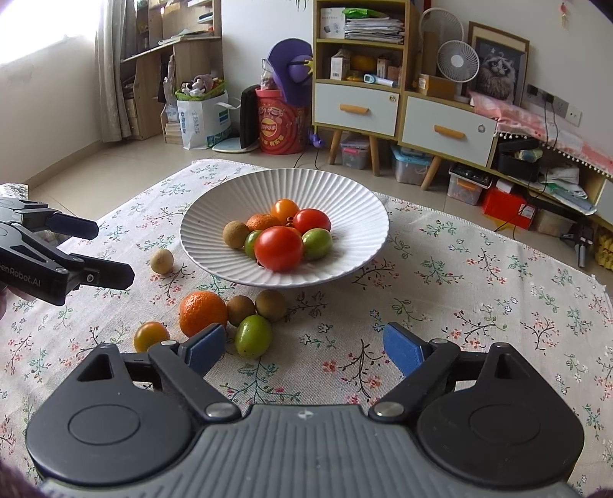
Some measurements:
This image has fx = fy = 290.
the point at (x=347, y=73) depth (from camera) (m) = 1.00
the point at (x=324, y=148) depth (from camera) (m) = 1.28
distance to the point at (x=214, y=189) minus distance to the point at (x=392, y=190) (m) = -0.78
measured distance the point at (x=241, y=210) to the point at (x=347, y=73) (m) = 1.03
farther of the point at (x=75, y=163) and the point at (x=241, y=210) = point at (x=75, y=163)
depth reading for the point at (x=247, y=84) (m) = 1.45
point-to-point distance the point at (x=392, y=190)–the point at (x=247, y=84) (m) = 1.10
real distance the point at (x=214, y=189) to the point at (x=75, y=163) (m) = 2.22
